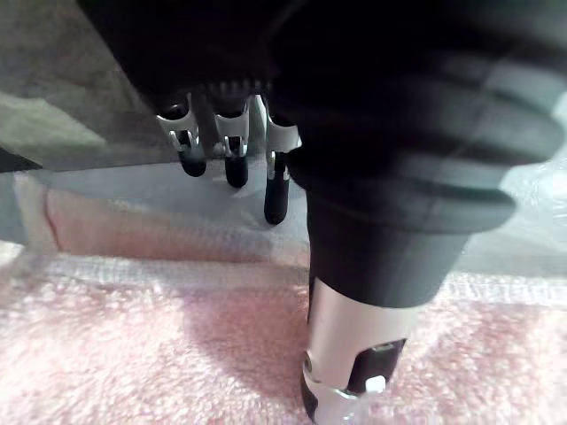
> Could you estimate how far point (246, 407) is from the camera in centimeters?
8.7
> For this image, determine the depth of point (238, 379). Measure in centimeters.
9.0
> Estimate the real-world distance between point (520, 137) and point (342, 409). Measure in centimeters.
8.3
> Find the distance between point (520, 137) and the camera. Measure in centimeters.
4.9
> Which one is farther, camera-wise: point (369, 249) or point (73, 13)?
point (73, 13)
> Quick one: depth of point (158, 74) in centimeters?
8.4
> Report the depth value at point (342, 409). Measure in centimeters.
8.0
